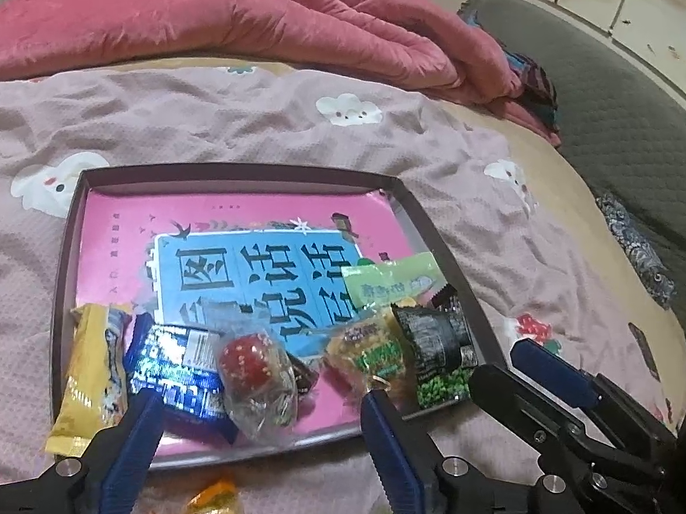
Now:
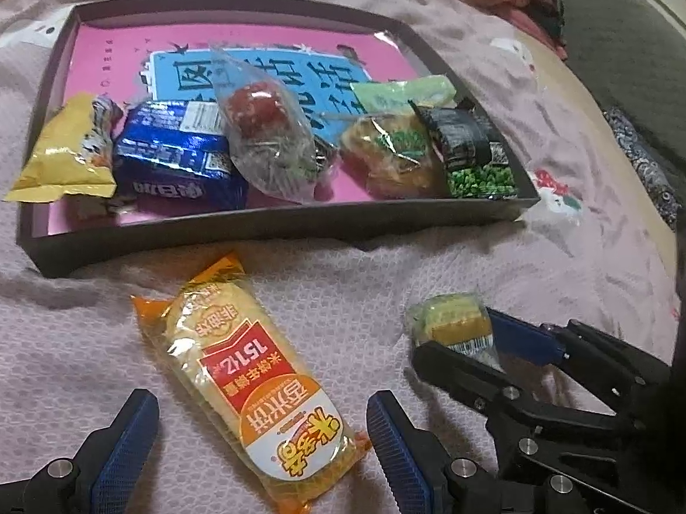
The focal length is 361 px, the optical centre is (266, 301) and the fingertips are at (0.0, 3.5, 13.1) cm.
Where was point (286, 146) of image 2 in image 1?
[270, 405]
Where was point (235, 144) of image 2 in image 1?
[229, 398]
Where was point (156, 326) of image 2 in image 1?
out of view
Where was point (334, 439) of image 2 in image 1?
out of view
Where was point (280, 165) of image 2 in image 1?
[265, 416]
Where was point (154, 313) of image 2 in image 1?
out of view
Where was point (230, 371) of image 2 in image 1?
out of view
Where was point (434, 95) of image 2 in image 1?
[419, 279]
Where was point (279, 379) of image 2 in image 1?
out of view
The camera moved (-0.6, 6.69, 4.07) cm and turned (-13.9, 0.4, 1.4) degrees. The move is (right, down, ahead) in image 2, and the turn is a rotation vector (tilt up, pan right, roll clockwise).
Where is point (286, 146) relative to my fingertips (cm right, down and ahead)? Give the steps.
In image 1: (270, 405)
Lens distortion: too large to triangulate
Depth by eye: about 13.6 cm
Right of the camera: about 0.8 cm
Down from the camera: about -6.3 cm
From the fingertips = (right, down, depth) - fingertips = (0.8, -6.3, 13.6) - (0.0, 3.5, 13.1) = (0.8, -9.8, 0.5) cm
Is that point where the fingertips would close? no
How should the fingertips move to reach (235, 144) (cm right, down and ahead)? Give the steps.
In image 1: (229, 398)
Lens distortion: too large to triangulate
Depth by eye: about 13.2 cm
Right of the camera: about -1.2 cm
Down from the camera: about -6.2 cm
From the fingertips = (right, down, depth) - fingertips = (-1.2, -6.2, 13.2) - (0.0, 3.5, 13.1) = (-1.2, -9.7, 0.1) cm
Is that point where the fingertips would close? no
